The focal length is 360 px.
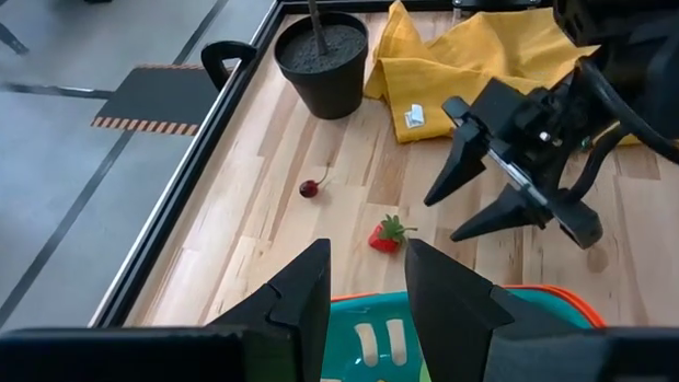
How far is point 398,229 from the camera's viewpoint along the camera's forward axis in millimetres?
373

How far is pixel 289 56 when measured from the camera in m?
0.46

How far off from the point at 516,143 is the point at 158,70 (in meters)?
2.36

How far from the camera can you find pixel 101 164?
1.80 meters

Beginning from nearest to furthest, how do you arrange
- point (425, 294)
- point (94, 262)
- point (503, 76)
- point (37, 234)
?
point (425, 294), point (503, 76), point (94, 262), point (37, 234)

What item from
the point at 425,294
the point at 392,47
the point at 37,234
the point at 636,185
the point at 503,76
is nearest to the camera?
the point at 425,294

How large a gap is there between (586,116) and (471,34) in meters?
0.29

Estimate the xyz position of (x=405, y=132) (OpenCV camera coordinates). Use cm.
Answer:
(8.4, -7.3, 45.0)

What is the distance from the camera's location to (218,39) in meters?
2.22

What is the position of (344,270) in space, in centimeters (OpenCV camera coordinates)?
(0.5, 8.6, 38.1)

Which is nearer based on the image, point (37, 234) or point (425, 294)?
point (425, 294)

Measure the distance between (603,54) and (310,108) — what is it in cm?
33.7

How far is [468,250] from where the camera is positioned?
1.209ft

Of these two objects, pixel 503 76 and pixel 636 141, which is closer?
pixel 636 141

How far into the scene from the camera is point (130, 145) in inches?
72.33

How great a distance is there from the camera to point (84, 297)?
140.0 centimetres

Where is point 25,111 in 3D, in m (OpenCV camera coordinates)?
(-1.952, -0.497, 2.204)

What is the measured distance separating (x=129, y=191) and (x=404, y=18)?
1.59 m

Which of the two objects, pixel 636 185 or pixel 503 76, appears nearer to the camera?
pixel 636 185

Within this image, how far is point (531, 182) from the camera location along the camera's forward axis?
29.1 centimetres

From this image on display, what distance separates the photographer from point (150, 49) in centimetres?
231.4

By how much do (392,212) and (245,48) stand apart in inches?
14.67

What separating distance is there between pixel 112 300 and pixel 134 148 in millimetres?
1667
